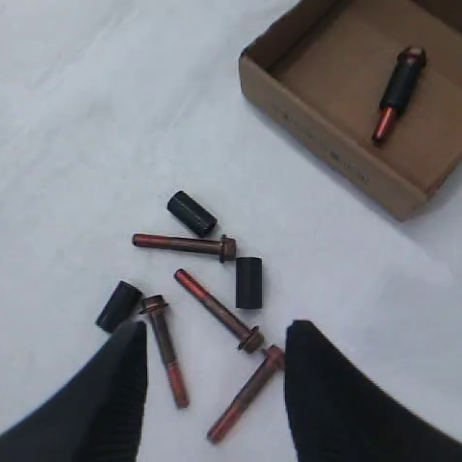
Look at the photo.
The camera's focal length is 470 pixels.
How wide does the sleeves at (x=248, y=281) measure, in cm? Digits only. 1.7
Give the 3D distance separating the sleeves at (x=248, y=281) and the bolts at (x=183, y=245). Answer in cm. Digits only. 5.5
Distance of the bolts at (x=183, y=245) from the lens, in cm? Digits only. 33.5
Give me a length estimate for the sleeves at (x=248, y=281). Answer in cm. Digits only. 3.4
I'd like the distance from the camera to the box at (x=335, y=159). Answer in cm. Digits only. 32.7
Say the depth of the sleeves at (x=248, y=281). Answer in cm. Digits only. 31.3
